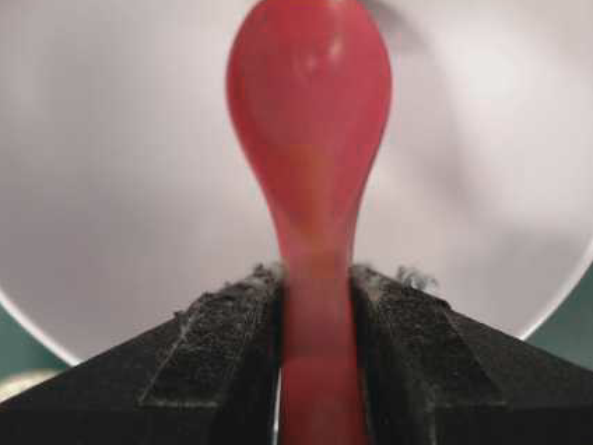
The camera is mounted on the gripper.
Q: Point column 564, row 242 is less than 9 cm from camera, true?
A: Nope.
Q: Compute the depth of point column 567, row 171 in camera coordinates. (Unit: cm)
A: Depth: 19.8 cm.
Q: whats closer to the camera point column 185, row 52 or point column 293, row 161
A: Point column 293, row 161, it seems.
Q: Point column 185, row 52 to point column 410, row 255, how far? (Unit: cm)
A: The distance is about 8.3 cm.
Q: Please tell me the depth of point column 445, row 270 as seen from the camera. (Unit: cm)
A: Roughly 22.1 cm from the viewpoint.
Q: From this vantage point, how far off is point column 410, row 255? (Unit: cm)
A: The depth is 23.1 cm.
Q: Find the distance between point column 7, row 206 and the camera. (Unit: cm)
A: Its depth is about 22.3 cm.
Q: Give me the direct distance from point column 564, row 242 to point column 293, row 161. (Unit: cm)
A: About 6.2 cm apart.
